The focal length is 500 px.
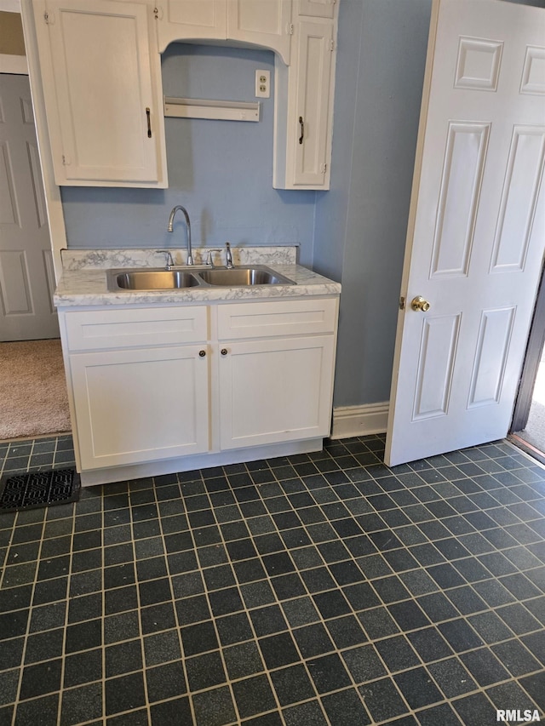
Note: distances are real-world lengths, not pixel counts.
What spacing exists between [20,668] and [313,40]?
110 inches

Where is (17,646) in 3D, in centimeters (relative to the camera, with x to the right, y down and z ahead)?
(-78, 87, 154)

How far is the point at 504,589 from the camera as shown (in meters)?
1.82

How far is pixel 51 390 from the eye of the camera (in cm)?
324

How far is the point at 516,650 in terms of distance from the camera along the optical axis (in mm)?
1579

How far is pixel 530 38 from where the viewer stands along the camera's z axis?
2.12 meters

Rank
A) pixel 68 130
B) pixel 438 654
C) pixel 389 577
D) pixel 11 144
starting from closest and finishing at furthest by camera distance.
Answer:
pixel 438 654, pixel 389 577, pixel 68 130, pixel 11 144

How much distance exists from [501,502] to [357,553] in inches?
31.6

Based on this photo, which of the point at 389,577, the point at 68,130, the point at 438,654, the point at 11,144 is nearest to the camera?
the point at 438,654

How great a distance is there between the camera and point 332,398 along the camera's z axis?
2719 millimetres

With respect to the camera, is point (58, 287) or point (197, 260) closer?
point (58, 287)

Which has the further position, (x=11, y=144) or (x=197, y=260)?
(x=11, y=144)

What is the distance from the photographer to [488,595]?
1789 millimetres

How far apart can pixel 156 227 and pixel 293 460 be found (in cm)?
142

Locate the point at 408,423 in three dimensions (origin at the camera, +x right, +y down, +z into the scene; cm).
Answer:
(67, 30, 250)

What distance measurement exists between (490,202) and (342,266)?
73cm

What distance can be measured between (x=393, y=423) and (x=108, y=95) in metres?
2.00

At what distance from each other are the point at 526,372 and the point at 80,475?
245 cm

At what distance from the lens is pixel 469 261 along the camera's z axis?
7.72 feet

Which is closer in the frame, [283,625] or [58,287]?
[283,625]

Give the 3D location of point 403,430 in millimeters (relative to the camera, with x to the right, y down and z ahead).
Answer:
(650, 334, 2504)

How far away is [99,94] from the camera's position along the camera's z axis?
2.23m

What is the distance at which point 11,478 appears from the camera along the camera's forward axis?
237 centimetres
